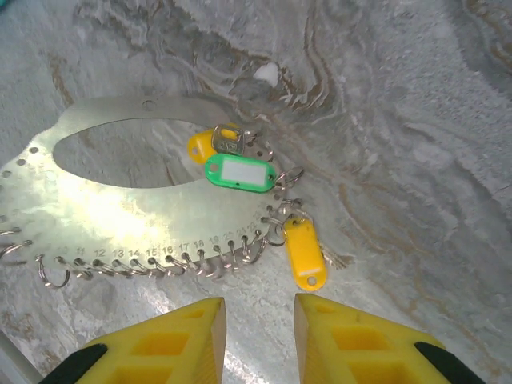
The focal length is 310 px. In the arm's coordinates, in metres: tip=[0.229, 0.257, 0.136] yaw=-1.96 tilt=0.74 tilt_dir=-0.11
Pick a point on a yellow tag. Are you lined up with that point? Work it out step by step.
Yellow tag: pixel (302, 247)
Spot straight below the gripper: (304, 292)
Error right in the picture: about 0.000 m
Error up in the picture: about 0.028 m
Picture right, in the arm's axes = (cos(yaw), sin(yaw)) = (cos(-1.96), sin(-1.96)) = (-0.379, -0.925)
Picture up, in the arm's axes = (-sin(yaw), cos(yaw)) = (0.925, -0.379)
Move = error right * picture right + error up * picture up = 0.000 * (-0.379, -0.925) + 0.028 * (0.925, -0.379) = (0.026, -0.011) m
Goal = tip + move = (0.229, 0.257) + (0.026, -0.011) = (0.255, 0.246) m
Distance to move = sqrt(0.026^2 + (-0.011)^2) = 0.028 m
Lined up (within 0.02 m)? 0.028 >= 0.02, so no
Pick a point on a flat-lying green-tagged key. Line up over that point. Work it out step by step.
Flat-lying green-tagged key: pixel (230, 171)
Spot straight below the gripper: (304, 292)
Error right in the picture: about -0.043 m
Error up in the picture: about 0.079 m
Picture right, in the arm's axes = (cos(yaw), sin(yaw)) = (cos(-1.96), sin(-1.96)) = (-0.379, -0.925)
Picture up, in the arm's axes = (-sin(yaw), cos(yaw)) = (0.925, -0.379)
Move = error right * picture right + error up * picture up = -0.043 * (-0.379, -0.925) + 0.079 * (0.925, -0.379) = (0.089, 0.010) m
Goal = tip + move = (0.229, 0.257) + (0.089, 0.010) = (0.318, 0.267) m
Distance to move = sqrt(0.089^2 + 0.010^2) = 0.090 m
Already lined up (within 0.02 m)? 0.090 >= 0.02, so no
